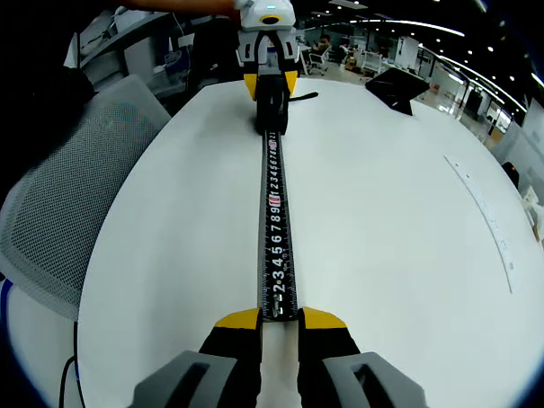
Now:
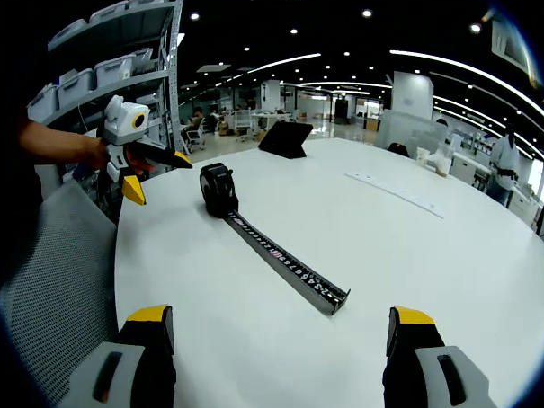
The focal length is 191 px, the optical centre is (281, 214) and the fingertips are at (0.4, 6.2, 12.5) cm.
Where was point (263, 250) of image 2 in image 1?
[264, 188]
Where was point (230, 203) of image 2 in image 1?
[277, 122]
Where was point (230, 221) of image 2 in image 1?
[265, 141]
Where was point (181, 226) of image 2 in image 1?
[221, 132]
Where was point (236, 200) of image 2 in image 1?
[286, 122]
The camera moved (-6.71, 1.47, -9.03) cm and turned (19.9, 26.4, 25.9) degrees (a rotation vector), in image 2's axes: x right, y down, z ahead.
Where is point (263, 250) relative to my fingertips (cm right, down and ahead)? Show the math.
Match in image 1: (264, 188)
Lens distortion: small
Without the rotation = (264, 188) rotated by (-19.9, -26.4, -25.9) degrees = (169, 291)
Shift in x = 169 - 263 = -94 px
Pixels from centre = 169 - 281 = -112 px
Depth = (focal length * move right - pixels from centre * move ahead) / shift = (191 * (-6.71) - (-112) * (-9.03)) / (-94) = (-1281.61 - 1011.36) / (-94) = -2292.97 / (-94) = 24.4 cm
Right of the camera = (x - centre x) * depth / focal length = (263 - 281) * 24.4 / 191 = -2.3 cm
Down from the camera = (y - centre y) * depth / focal length = (250 - 214) * 24.4 / 191 = 4.6 cm
From the fingertips = (right, down, depth) - fingertips = (-2.3, 4.6, 24.4) - (0.4, 6.2, 12.5) = (-2.7, -1.6, 11.9) cm
Would the fingertips close on that exact spot? no
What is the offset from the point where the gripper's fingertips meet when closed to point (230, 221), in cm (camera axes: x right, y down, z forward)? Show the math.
Match in image 1: (265, 141)
Lens distortion: small
Without the rotation = (265, 141) rotated by (-19.9, -26.4, -25.9) degrees = (151, 240)
Shift in x = 151 - 230 = -79 px
Pixels from centre = 151 - 281 = -130 px
Depth = (focal length * move right - pixels from centre * move ahead) / shift = (191 * (-6.71) - (-130) * (-9.03)) / (-79) = (-1281.61 - 1173.9) / (-79) = -2455.51 / (-79) = 31.1 cm
Right of the camera: about -8.5 cm
Down from the camera: about 1.1 cm
From the fingertips = (right, down, depth) - fingertips = (-8.5, 1.1, 31.1) - (0.4, 6.2, 12.5) = (-8.9, -5.1, 18.6) cm
Would the fingertips close on that exact spot? no
